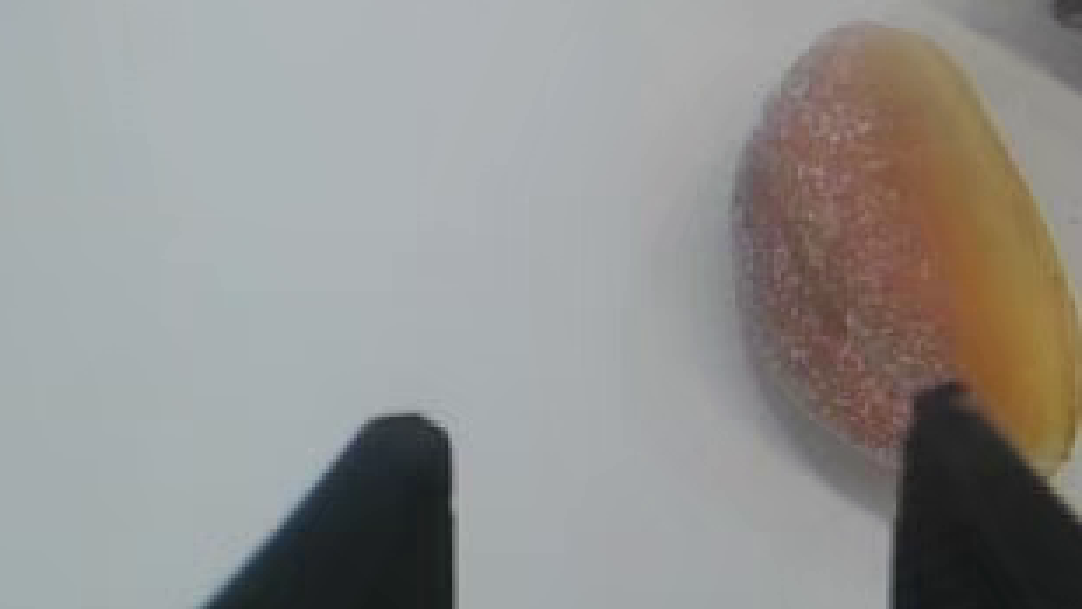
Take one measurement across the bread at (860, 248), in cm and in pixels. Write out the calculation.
Physical span ≈ 6.8 cm
Opposite edges: (737, 248), (1055, 248)
Apparent span = 1055 − 737 = 318 px
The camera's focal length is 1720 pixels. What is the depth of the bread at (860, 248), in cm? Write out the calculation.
Depth = focal length × physical span ÷ apparent span = 1720 × 6.8 ÷ 318 = 36.8 cm
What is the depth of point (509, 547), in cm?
36.8
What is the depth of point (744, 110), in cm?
44.4
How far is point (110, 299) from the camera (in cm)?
40.1
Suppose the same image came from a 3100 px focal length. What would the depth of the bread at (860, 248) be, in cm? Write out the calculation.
Depth = focal length × physical span ÷ apparent span = 3100 × 6.8 ÷ 318 = 66.3 cm
